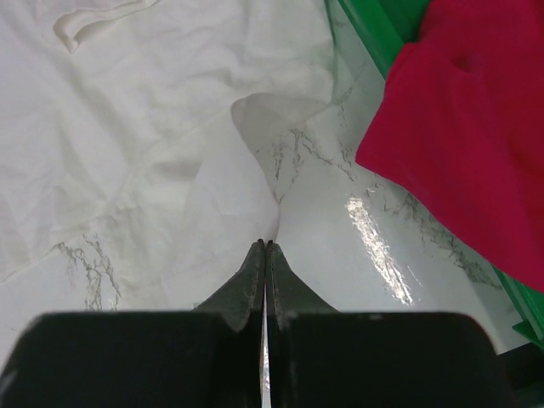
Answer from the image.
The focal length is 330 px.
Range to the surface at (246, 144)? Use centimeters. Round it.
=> 24 centimeters.
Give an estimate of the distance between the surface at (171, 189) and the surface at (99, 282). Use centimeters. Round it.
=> 10 centimeters.
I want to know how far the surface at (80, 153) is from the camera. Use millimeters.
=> 261 millimeters.
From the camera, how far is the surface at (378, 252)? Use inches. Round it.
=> 9 inches.
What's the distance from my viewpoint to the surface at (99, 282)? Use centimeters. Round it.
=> 26 centimeters.
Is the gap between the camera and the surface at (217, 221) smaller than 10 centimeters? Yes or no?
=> No.
